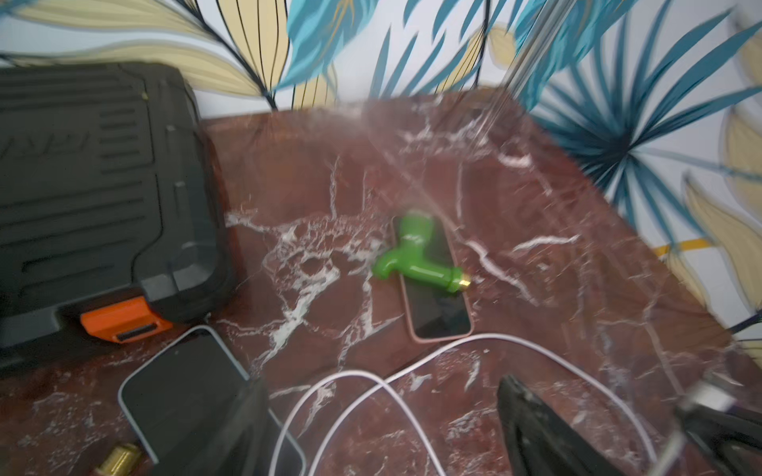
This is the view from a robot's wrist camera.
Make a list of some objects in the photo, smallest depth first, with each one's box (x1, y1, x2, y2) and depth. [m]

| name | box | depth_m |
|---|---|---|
| smartphone | [118, 325, 306, 476] | 0.215 |
| smartphone | [392, 217, 473, 343] | 0.295 |
| green valve | [373, 213, 470, 293] | 0.303 |

